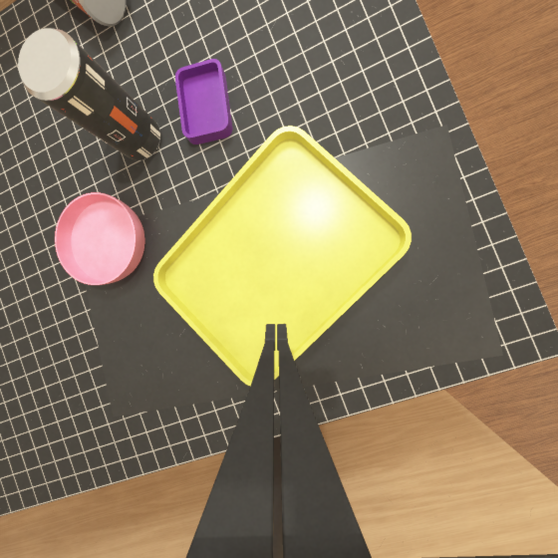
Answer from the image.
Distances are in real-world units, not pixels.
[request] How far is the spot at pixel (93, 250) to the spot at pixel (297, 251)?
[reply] 30.6 cm
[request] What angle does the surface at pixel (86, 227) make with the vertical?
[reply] 90 degrees
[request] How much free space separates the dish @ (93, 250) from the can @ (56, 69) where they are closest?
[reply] 6.1 cm
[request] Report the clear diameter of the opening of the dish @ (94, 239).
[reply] 12.5 cm
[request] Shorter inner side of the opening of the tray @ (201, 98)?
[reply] 5.6 cm
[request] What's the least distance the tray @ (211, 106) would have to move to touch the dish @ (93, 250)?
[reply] 12.6 cm
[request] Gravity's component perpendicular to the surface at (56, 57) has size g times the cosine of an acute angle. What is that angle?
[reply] 0 degrees
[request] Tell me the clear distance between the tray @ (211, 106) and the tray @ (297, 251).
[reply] 5.5 cm
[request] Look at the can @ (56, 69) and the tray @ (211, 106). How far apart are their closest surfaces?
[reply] 3.9 cm
